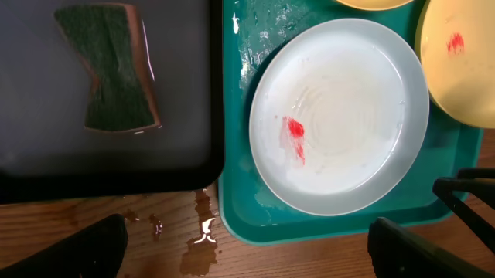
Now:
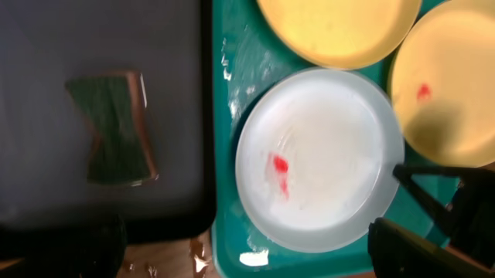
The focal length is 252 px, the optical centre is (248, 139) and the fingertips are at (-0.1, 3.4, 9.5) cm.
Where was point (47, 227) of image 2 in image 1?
[47, 174]
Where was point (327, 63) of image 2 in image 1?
[351, 1]
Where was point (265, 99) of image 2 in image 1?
[279, 57]
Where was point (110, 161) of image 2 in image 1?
[109, 104]
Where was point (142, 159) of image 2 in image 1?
[144, 104]
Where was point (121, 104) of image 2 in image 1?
[119, 39]
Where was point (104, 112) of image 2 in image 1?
[100, 47]
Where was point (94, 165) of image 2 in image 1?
[93, 107]
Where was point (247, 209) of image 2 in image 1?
[262, 175]
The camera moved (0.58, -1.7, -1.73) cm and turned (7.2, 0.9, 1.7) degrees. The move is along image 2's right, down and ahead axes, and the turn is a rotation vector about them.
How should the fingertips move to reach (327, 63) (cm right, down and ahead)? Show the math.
In image 1: (351, 1)
Lens distortion: small
Without the rotation = (351, 1) rotated by (-7.2, -0.9, -1.7) degrees = (337, 38)
Parallax in y = 38 − 63 = -25 px
Pixels from centre = 38 − 139 = -101 px
Depth = (focal length × move down − pixels from centre × move ahead) ÷ parallax = (252 × (-1.7) − (-101) × (-1.73)) ÷ (-25) = (-428.4 − 174.73) ÷ (-25) = -603.13 ÷ (-25) = 24.1 cm
Right of the camera = (x − centre x) × depth ÷ focal length = (327 − 248) × 24.1 ÷ 252 = 7.6 cm
Down from the camera = (y − centre y) × depth ÷ focal length = (63 − 139) × 24.1 ÷ 252 = -7.3 cm
From the fingertips = (right, down, depth) − fingertips = (7.6, -7.3, 24.1) − (-0.1, 3.4, 9.5) = (7.7, -10.7, 14.6) cm
Between the fingers? no
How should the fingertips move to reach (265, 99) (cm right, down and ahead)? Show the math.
In image 1: (279, 57)
Lens distortion: small
Without the rotation = (279, 57) rotated by (-7.2, -0.9, -1.7) degrees = (272, 90)
Parallax in y = 90 − 99 = -9 px, too small to triangulate
Depth by eye ≈ 24.1 cm
Right of the camera = (x − centre x) × depth ÷ focal length = (265 − 248) × 24.1 ÷ 252 = 1.6 cm
Down from the camera = (y − centre y) × depth ÷ focal length = (99 − 139) × 24.1 ÷ 252 = -3.8 cm
From the fingertips = (right, down, depth) − fingertips = (1.6, -3.8, 24.1) − (-0.1, 3.4, 9.5) = (1.7, -7.2, 14.6) cm
Between the fingers? no
